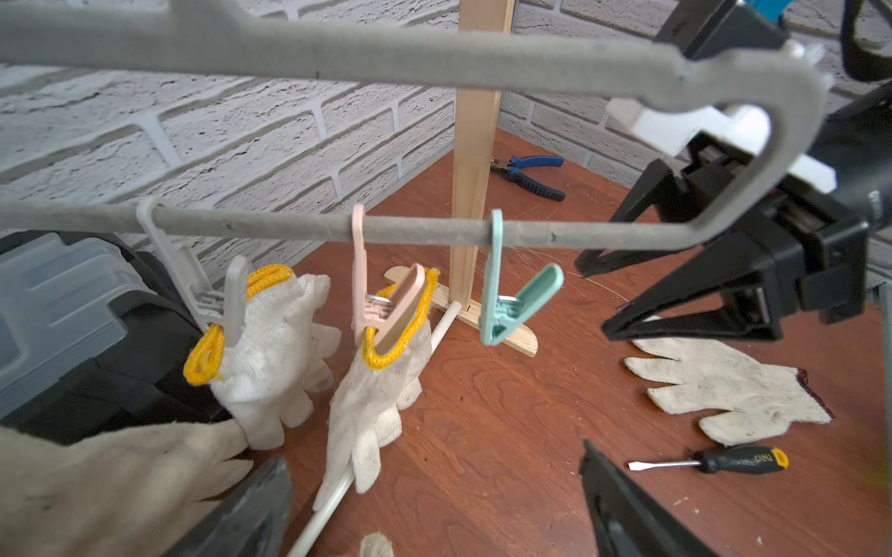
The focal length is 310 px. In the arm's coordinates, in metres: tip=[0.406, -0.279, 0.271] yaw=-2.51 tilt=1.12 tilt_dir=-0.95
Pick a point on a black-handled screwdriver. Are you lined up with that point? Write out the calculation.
Black-handled screwdriver: pixel (748, 459)
Spot straight below the gripper: (433, 517)
Offset right in the picture ≈ 0.324 m
Offset up in the picture ≈ 0.045 m
Picture right, in the arm's axes = (cos(yaw), sin(yaw)) = (cos(-2.51), sin(-2.51)) = (-0.807, -0.590)
Picture up, in the arm's axes = (-sin(yaw), cos(yaw)) = (0.590, -0.807)
Move = offset right * picture right + offset up * picture up = 0.324 * (-0.807, -0.590) + 0.045 * (0.590, -0.807) = (-0.235, -0.227) m
Target = tip + move = (0.406, -0.279) + (-0.235, -0.227) = (0.171, -0.506) m
Length of the move = sqrt((-0.235)^2 + (-0.227)^2) = 0.327 m
Lined up (within 0.02 m)? 0.327 >= 0.02, so no
